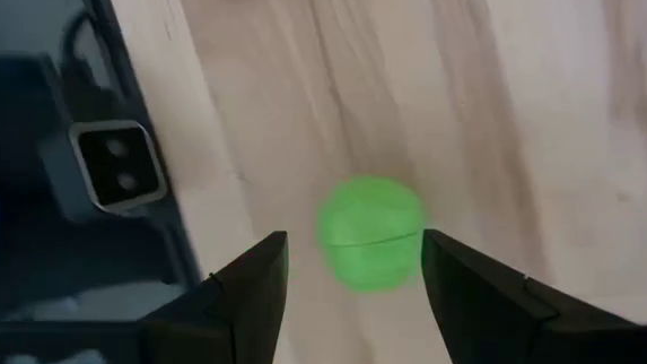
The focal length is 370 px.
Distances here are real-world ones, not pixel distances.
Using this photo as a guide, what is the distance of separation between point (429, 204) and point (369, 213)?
0.043 m

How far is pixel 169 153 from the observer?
0.211m

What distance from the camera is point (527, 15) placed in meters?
0.149

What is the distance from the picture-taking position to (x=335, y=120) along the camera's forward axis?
18.0cm

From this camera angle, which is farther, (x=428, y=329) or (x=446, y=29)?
(x=428, y=329)

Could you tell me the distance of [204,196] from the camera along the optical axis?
21.0cm

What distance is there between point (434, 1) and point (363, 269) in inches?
4.63

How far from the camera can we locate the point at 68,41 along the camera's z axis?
0.648 feet

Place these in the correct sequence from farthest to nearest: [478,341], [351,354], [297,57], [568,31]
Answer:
[351,354], [297,57], [568,31], [478,341]

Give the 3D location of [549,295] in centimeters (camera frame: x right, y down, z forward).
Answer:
(4.1, 2.0, 6.6)

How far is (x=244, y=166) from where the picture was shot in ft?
0.653

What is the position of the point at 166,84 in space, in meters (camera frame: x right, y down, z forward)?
(-0.088, -0.055, 0.204)

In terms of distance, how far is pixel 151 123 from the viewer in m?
0.211

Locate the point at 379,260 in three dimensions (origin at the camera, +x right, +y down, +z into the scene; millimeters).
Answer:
(22, 31, 144)

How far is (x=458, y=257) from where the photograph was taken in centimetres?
8.5

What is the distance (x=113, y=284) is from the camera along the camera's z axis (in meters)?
0.245

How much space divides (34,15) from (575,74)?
29.9 centimetres

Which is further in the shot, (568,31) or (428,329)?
(428,329)

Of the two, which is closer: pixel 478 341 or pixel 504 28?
pixel 478 341

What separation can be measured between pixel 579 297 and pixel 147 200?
21.4cm

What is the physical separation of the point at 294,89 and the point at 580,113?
0.412 ft

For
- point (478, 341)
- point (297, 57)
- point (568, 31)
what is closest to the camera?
point (478, 341)

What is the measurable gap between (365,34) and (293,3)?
0.039m
